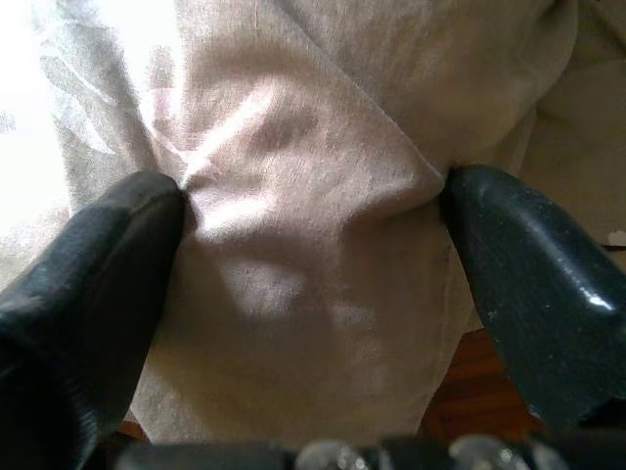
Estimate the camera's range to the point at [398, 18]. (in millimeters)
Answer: 79
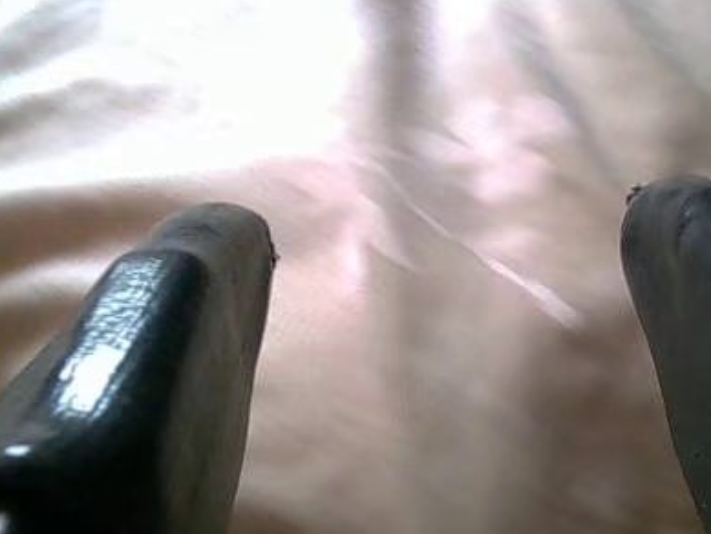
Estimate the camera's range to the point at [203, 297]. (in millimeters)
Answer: 71
